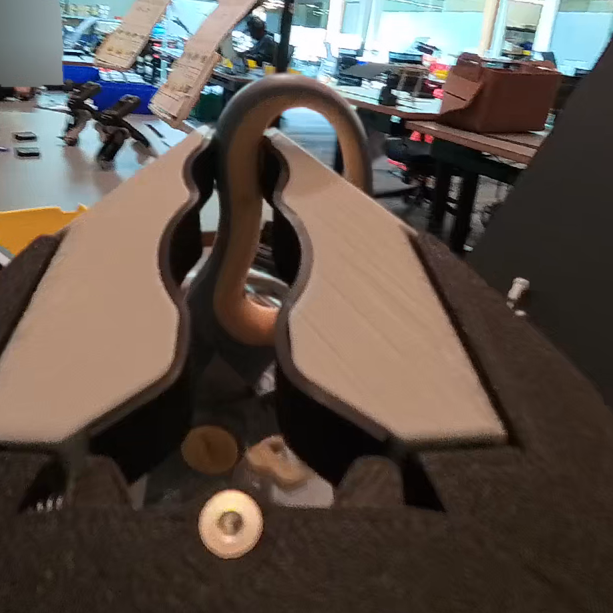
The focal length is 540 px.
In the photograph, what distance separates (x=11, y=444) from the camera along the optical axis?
65 mm

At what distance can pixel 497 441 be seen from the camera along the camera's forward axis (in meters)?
0.072

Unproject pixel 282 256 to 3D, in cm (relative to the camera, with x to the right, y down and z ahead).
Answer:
(-0.6, -1.1, 10.8)

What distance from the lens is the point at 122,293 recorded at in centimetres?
8.2

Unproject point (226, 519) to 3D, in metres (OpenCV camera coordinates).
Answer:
(-0.009, 0.020, 0.059)

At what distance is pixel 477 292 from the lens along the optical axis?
0.090 metres

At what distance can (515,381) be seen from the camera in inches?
3.08

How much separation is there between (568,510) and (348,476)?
23mm

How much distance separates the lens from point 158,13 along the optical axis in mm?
2289

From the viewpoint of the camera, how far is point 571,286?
0.437 m

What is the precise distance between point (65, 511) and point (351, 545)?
2.8cm

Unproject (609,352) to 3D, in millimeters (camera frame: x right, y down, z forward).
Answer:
(198, 22, 402)

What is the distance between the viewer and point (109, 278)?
0.084m

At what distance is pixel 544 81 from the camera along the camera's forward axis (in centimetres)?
228.1
